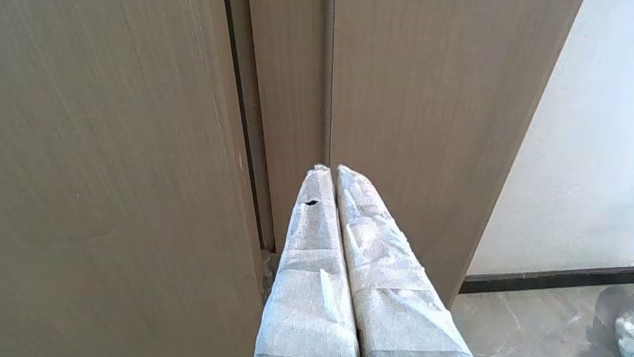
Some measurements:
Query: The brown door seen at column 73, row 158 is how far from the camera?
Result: 30.4cm
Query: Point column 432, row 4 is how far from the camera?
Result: 30.7cm
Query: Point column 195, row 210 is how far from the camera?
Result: 35.0cm
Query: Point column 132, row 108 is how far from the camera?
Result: 28.2cm
